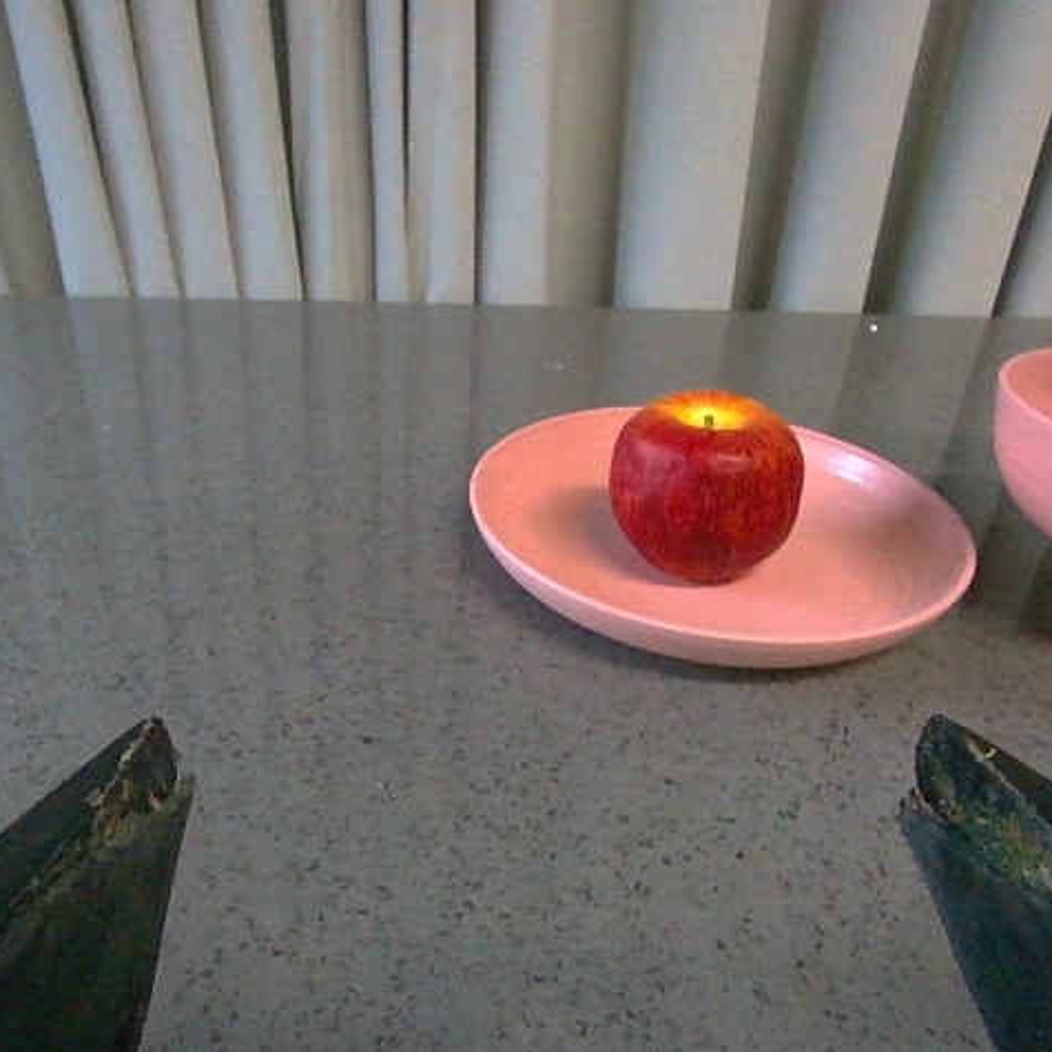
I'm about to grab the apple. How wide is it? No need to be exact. 69 mm
